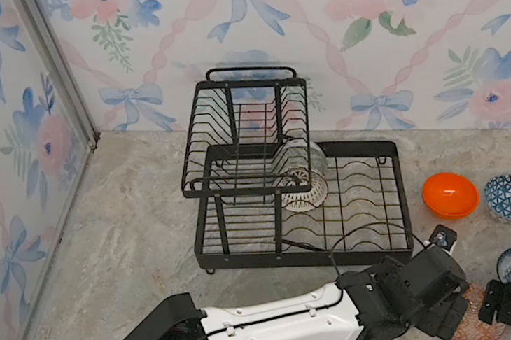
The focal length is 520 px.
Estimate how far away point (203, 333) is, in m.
0.474
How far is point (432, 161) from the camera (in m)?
1.178
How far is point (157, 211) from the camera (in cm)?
108.9
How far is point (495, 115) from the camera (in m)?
1.222
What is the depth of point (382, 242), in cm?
103.5
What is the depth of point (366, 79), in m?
1.152
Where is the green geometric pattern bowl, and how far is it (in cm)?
(315, 157), 109.6 cm
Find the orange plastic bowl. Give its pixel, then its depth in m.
(446, 196), 1.080 m
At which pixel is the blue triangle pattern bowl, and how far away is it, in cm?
(508, 198), 109.3 cm
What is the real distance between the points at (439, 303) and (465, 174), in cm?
57.0
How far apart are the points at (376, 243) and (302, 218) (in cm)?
15.9
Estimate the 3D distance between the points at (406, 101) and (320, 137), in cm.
21.3
